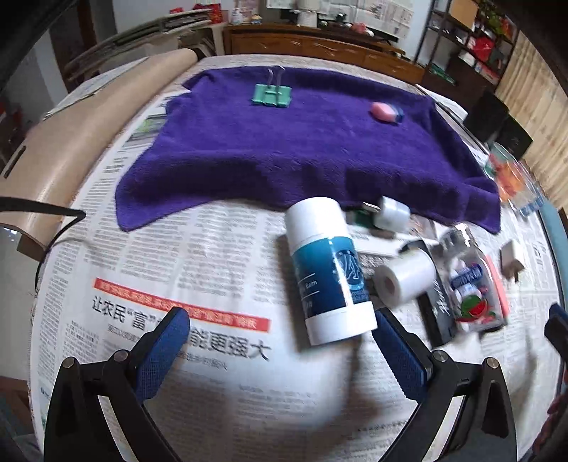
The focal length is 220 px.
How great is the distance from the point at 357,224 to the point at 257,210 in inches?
2.80

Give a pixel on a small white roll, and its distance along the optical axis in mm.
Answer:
[404,279], 103 mm

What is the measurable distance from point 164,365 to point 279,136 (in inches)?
7.62

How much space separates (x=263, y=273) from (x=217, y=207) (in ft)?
0.195

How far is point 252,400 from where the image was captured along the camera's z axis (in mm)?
96

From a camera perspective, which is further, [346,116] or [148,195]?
[346,116]

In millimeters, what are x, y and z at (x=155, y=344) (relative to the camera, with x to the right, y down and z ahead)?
(-51, 40, 72)

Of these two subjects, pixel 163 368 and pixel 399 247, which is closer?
pixel 163 368

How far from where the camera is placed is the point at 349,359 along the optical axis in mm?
108

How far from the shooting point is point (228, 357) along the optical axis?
0.348 ft

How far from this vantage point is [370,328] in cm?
9.2

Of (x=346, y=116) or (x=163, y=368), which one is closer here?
(x=163, y=368)

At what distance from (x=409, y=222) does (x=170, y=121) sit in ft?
0.709

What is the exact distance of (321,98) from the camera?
22.9cm

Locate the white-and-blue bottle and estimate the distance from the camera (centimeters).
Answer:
[328,270], 9.9 centimeters

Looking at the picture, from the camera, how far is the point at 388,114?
20.1 cm

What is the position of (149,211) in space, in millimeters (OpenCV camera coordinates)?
(-98, -27, 141)

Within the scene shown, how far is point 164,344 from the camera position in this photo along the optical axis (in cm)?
7.9

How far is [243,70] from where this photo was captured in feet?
0.698
